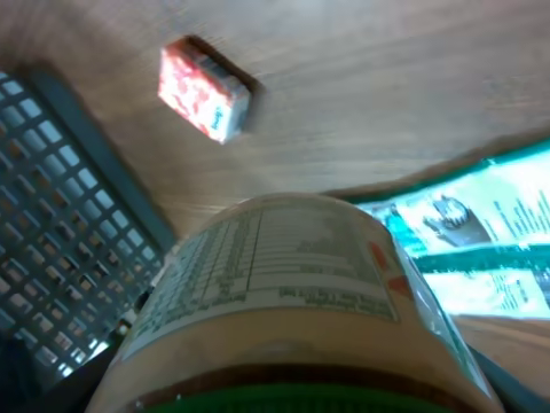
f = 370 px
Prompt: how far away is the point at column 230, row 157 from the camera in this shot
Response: Roughly 14.7 inches from the viewpoint.

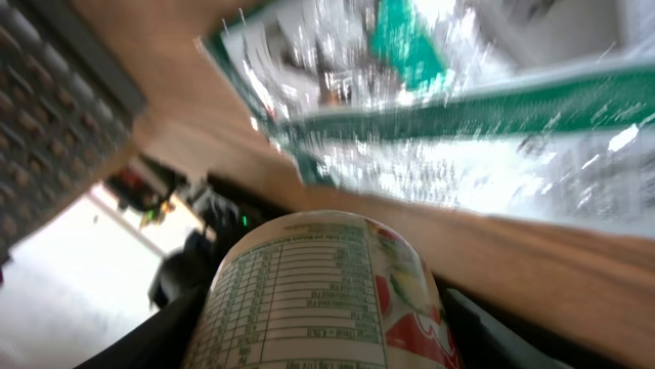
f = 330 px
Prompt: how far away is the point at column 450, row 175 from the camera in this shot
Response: Roughly 6.2 inches from the viewpoint.

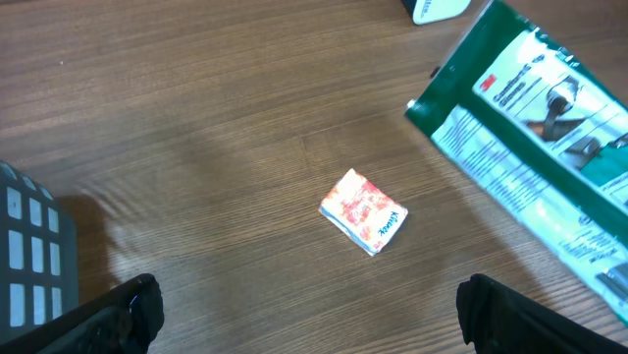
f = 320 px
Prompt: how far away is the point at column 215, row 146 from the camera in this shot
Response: Roughly 14.0 inches from the viewpoint.

